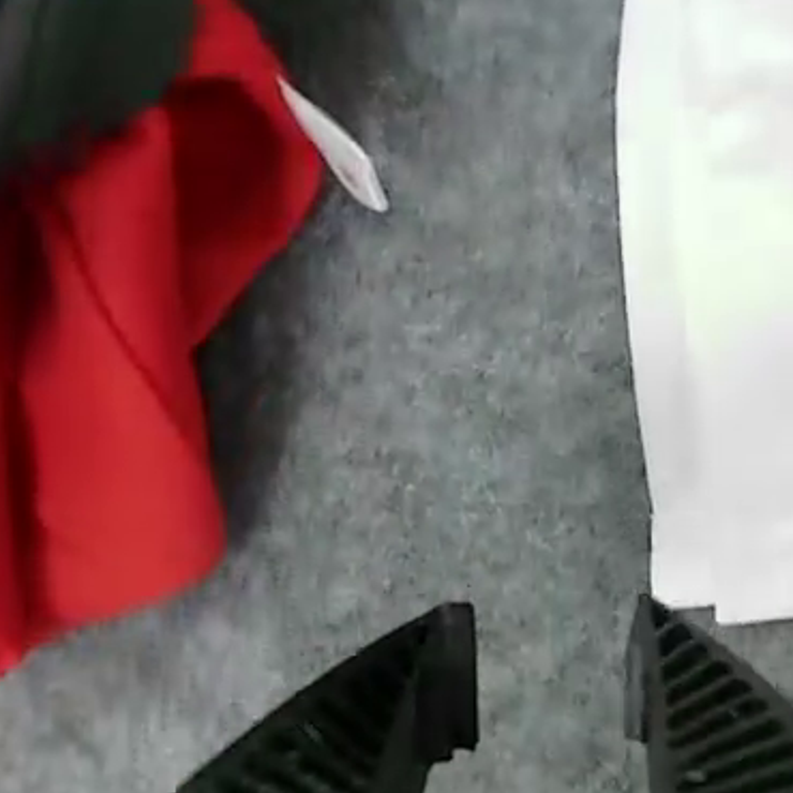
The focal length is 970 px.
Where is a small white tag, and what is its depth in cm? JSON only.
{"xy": [343, 153], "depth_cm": 12.8}
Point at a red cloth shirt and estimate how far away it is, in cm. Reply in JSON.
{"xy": [33, 496], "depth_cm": 13.8}
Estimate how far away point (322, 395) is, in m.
0.158
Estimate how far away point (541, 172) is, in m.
0.152
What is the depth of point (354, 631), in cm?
16.3
